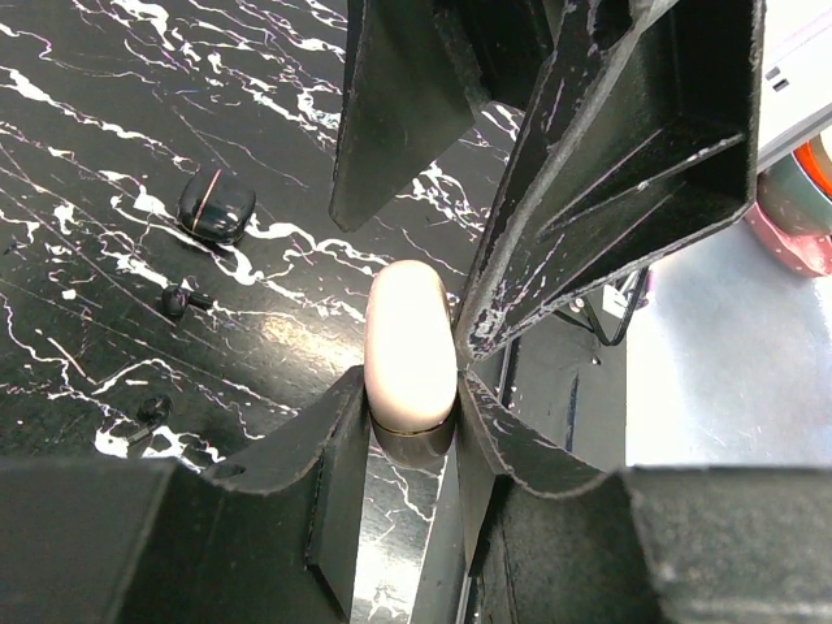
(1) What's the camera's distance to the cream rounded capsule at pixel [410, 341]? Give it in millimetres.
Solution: 121 millimetres
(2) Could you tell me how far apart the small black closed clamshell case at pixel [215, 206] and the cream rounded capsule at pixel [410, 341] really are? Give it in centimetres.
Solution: 26.0 centimetres
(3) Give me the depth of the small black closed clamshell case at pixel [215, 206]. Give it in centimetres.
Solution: 33.1 centimetres
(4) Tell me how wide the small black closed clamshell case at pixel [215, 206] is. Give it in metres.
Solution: 0.045 metres
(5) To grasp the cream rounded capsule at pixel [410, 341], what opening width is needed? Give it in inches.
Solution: 0.9 inches
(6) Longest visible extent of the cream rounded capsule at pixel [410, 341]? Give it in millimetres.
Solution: 55 millimetres
